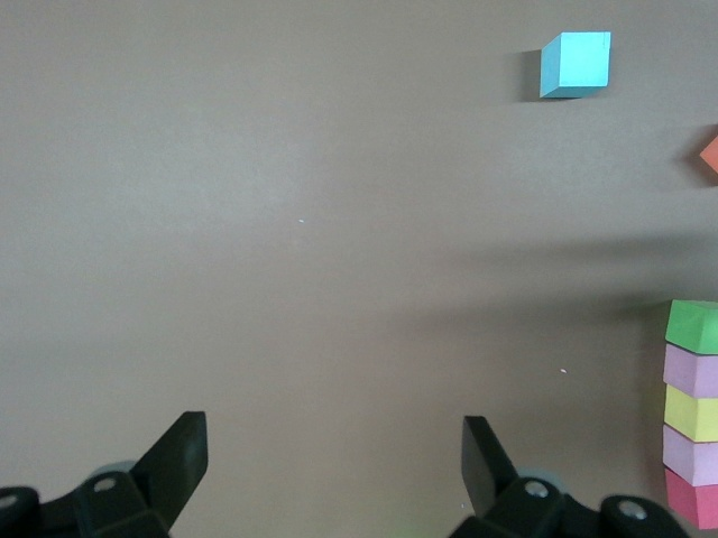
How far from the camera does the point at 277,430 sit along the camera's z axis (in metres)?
0.644

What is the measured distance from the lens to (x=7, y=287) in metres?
0.610

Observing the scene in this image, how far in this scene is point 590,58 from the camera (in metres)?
0.515

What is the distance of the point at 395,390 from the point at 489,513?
0.554 metres

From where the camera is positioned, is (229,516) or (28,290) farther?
(229,516)

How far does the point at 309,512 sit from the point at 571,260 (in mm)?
542

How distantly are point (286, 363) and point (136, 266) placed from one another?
25.2cm

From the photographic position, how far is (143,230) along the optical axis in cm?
60.0

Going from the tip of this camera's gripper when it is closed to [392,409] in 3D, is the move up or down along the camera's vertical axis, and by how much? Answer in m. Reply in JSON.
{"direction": "down", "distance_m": 0.138}

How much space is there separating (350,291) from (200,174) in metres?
0.261

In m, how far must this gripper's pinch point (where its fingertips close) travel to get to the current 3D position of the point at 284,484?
0.566

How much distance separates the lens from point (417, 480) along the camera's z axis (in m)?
0.656

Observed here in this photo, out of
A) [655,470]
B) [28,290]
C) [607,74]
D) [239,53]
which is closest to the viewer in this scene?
[607,74]

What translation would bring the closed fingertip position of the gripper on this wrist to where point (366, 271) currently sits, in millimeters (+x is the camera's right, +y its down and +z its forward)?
(16, -65, 446)

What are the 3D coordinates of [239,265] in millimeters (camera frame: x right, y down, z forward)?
(-172, -12, 608)

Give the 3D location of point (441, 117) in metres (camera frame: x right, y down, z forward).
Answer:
(0.106, -0.210, 0.581)

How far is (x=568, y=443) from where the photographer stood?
0.650 metres

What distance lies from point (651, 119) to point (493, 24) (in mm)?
250

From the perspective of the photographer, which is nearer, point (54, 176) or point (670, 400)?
point (54, 176)

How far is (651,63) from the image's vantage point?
572 mm

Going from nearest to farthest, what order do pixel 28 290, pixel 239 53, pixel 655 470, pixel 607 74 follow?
pixel 607 74
pixel 239 53
pixel 28 290
pixel 655 470

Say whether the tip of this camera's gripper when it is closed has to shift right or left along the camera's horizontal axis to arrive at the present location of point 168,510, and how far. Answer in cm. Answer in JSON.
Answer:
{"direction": "left", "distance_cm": 4.4}

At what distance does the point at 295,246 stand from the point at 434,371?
0.884 ft

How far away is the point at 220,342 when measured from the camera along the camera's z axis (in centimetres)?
62.4

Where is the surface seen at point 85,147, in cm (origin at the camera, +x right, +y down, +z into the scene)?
(-37.4, -17.1, 58.3)

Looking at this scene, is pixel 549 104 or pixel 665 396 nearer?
pixel 549 104

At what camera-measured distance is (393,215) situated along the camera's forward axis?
1.967ft
